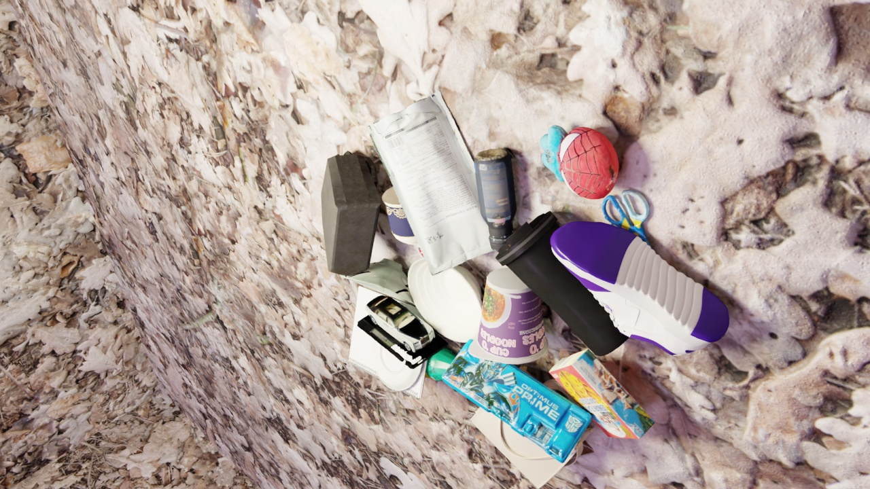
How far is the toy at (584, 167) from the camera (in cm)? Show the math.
Edge pixels: (541, 160), (618, 160)
Actual size ≈ 10.1 cm
Size in pixels = 618 - 541 = 77 px
Focal length ≈ 620 px
Distance from the camera = focal length · actual size / size in pixels = 620 · 10.1 / 77 = 81.3 cm
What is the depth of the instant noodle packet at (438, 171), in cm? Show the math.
Edge pixels: (405, 108), (468, 260)
Actual size ≈ 26.5 cm
Size in pixels = √((468 - 405)² + (260 - 108)²) = 165 px
Distance from the camera = focal length · actual size / size in pixels = 620 · 26.5 / 165 = 99.6 cm
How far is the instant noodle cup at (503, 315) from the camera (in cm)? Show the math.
Edge pixels: (506, 266), (506, 363)
Actual size ≈ 15.7 cm
Size in pixels = 363 - 266 = 97 px
Distance from the camera = focal length · actual size / size in pixels = 620 · 15.7 / 97 = 100.4 cm
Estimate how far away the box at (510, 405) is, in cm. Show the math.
Edge pixels: (455, 356), (578, 441)
Actual size ≈ 25.5 cm
Size in pixels = √((578 - 455)² + (441 - 356)²) = 150 px
Distance from the camera = focal length · actual size / size in pixels = 620 · 25.5 / 150 = 105.4 cm
